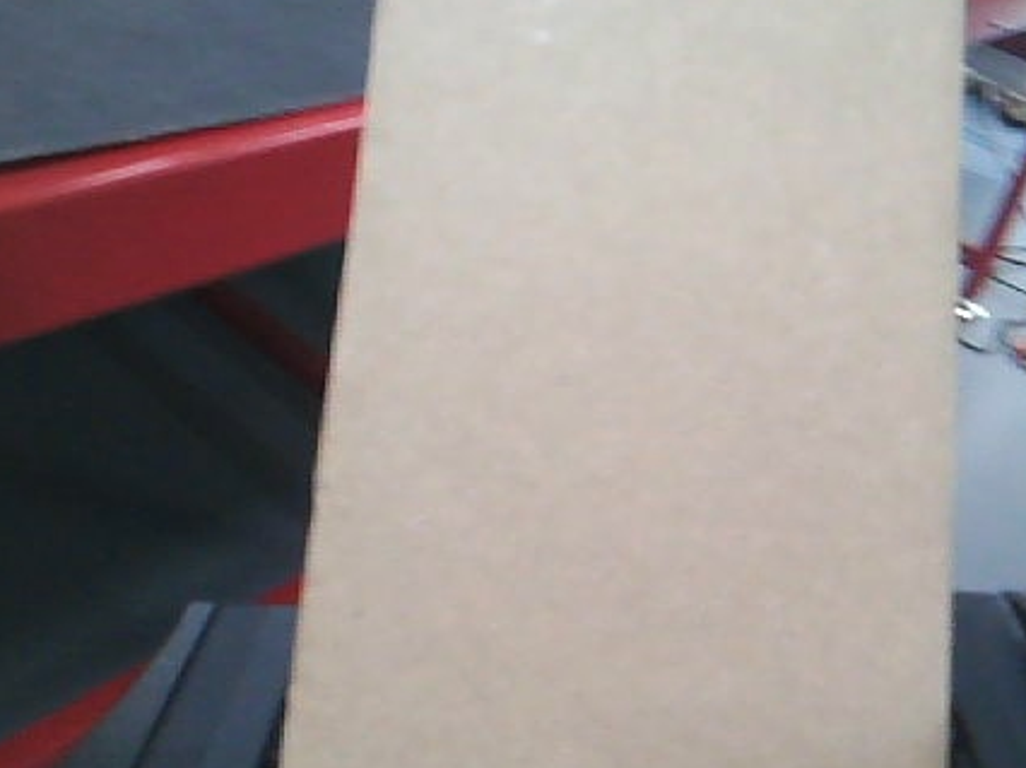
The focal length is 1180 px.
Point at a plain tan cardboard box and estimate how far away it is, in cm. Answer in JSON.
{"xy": [617, 723], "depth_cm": 8.4}
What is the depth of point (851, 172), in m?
0.091
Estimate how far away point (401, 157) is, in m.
0.091
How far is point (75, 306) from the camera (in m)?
0.710
